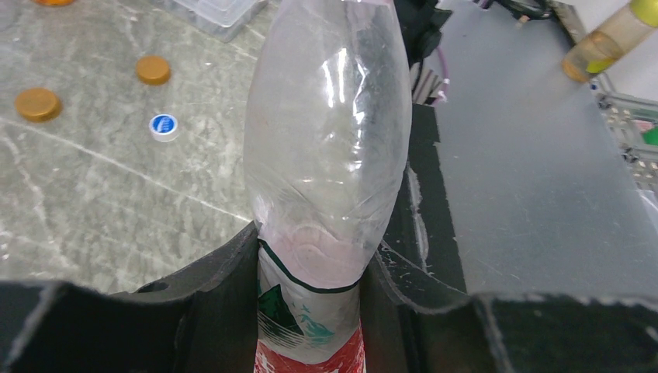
### Scanning this image left to right, as in English, would you reach the bottle @ (x=629, y=26) after or before the centre? Answer in JSON.
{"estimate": "after"}

### Which way, left or right in the camera's view, would the orange cap @ (x=154, y=73) move if kicked on the side turned away from the bottle @ (x=629, y=26)? Answer in JSON.
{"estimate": "right"}

